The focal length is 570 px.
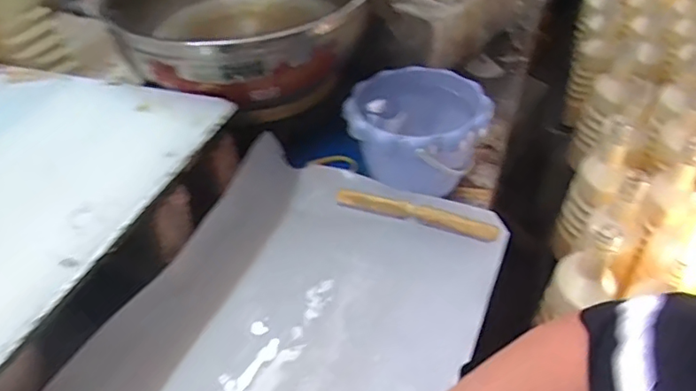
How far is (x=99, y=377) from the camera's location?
533 mm

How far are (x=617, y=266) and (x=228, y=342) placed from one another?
0.59m

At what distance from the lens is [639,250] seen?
0.82 meters

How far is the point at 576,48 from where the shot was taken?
4.043 ft

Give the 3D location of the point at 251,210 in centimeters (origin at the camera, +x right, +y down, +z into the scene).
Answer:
(-11.1, 1.8, 65.5)

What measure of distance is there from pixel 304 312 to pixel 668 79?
101.7cm

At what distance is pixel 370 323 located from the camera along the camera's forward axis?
21.36 inches

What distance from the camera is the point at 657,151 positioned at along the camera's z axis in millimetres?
883

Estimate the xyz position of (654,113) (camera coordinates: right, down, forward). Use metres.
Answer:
(0.530, -0.141, 0.985)

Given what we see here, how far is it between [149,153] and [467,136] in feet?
1.04

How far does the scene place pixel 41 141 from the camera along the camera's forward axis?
1.958 feet

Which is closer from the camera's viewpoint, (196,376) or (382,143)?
(196,376)

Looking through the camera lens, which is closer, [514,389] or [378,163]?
[514,389]

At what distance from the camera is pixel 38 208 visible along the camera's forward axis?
1.713 feet

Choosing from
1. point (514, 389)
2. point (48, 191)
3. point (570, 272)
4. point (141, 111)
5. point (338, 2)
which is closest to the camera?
point (514, 389)

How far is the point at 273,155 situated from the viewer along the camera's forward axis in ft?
2.28

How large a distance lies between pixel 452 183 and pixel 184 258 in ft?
1.04

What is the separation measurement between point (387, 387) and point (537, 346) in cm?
17.2

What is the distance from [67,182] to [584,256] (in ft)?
1.81

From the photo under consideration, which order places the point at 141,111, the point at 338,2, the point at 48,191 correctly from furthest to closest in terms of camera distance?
the point at 338,2 > the point at 141,111 > the point at 48,191

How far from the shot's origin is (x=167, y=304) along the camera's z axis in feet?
1.93

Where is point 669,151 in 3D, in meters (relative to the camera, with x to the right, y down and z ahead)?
(0.494, -0.067, 0.876)

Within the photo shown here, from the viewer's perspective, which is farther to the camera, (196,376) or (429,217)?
(429,217)
